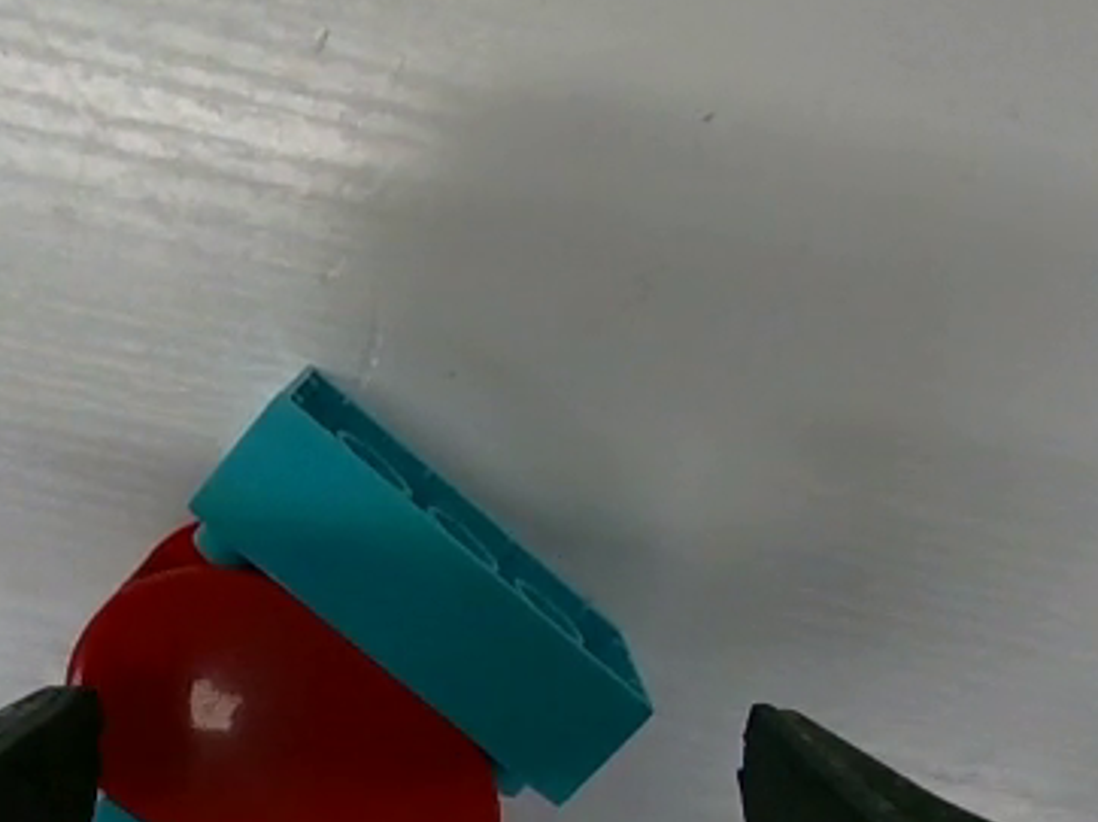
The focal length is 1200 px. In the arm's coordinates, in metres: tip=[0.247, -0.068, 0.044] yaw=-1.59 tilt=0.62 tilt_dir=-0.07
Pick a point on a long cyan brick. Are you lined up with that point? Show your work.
Long cyan brick: at (429, 583)
Spot straight below the gripper: (413, 710)
Gap right in the image ≈ 0.002 m
Gap up in the image ≈ 0.017 m
Image right, in the arm's axes = (cos(yaw), sin(yaw)) = (cos(-1.59), sin(-1.59)) = (-0.019, -1.000)
Image up, in the arm's axes = (-sin(yaw), cos(yaw)) = (1.000, -0.019)
Move = gap right * image right + gap up * image up = 0.002 * (-0.019, -1.000) + 0.017 * (1.000, -0.019) = (0.017, -0.002) m
Target = tip + move = (0.247, -0.068) + (0.017, -0.002) = (0.264, -0.070) m
Distance to move = sqrt(0.017^2 + (-0.002)^2) = 0.017 m
Lined up (within 0.02 m)? 0.017 < 0.02, so yes
